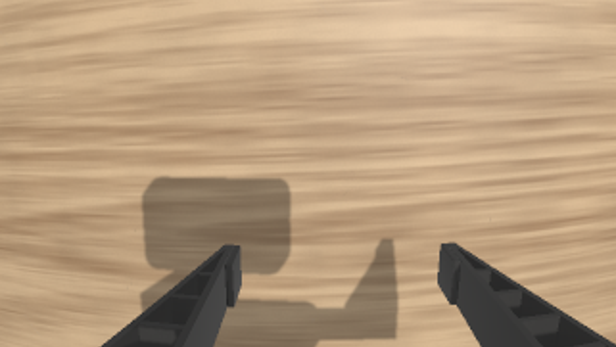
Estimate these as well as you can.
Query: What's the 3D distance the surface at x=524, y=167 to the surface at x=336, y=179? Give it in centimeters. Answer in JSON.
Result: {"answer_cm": 9.2}
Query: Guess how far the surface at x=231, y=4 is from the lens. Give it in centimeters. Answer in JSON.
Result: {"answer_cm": 21.0}
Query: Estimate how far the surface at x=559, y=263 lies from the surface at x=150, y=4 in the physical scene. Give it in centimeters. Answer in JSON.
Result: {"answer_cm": 24.5}
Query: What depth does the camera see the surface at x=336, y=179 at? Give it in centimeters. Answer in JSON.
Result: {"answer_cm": 22.2}
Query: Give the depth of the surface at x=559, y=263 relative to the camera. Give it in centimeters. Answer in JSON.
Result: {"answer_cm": 22.3}
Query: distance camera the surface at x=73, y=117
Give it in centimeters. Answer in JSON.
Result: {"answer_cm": 22.4}
